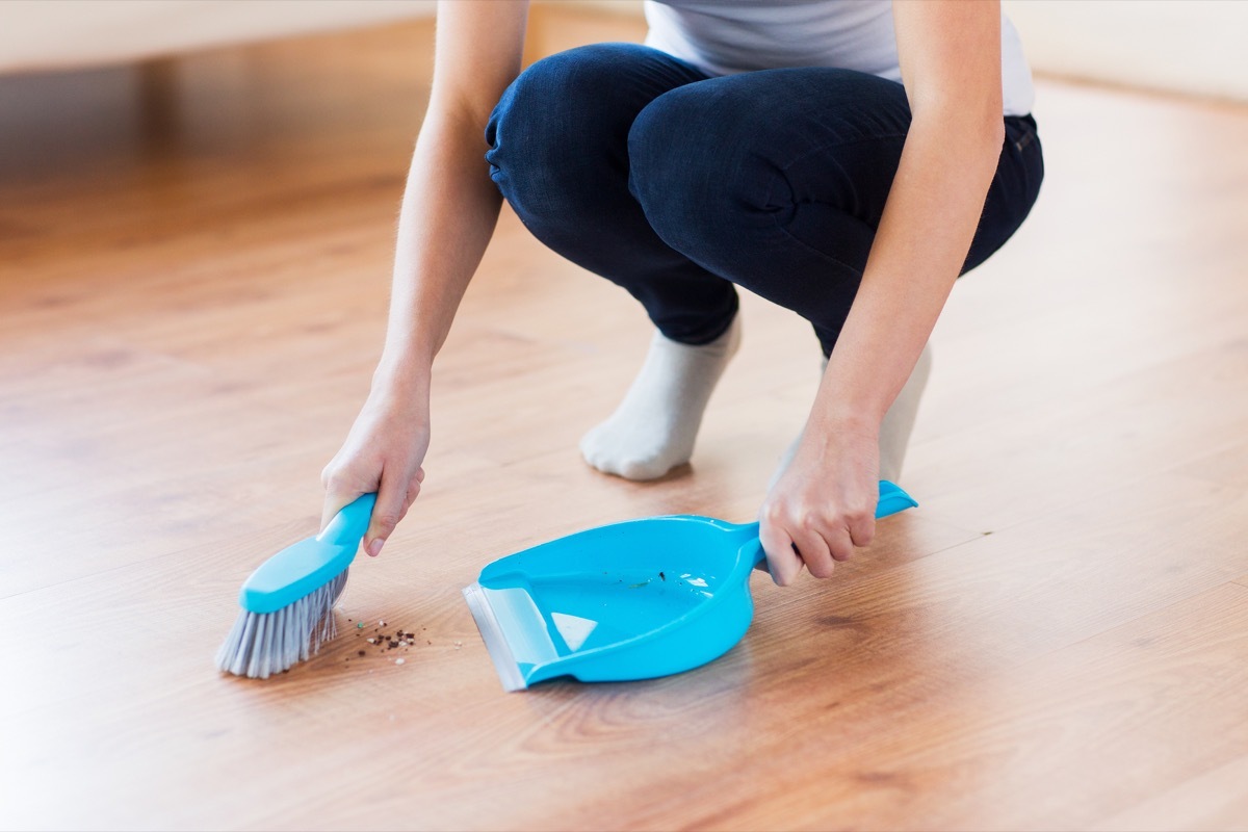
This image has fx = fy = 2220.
The blue scrub brush: how wide? Use a full sentence.
Edge to edge, the blue scrub brush spans 0.2 feet.
Report the depth value at the blue scrub brush. Use a full sentence.
From where the picture was taken, the blue scrub brush is about 4.8 feet away.
Let me check the distance from the blue dustpan at pixel <625, 598> to the blue scrub brush at pixel <294, 598>. Use a full sentence.
Going straight from the blue dustpan at pixel <625, 598> to the blue scrub brush at pixel <294, 598> covers 0.8 feet.
Sanity check: how long is the blue dustpan really? Use a full sentence.
In the real world, the longest dimension of the blue dustpan is about 1.0 feet.
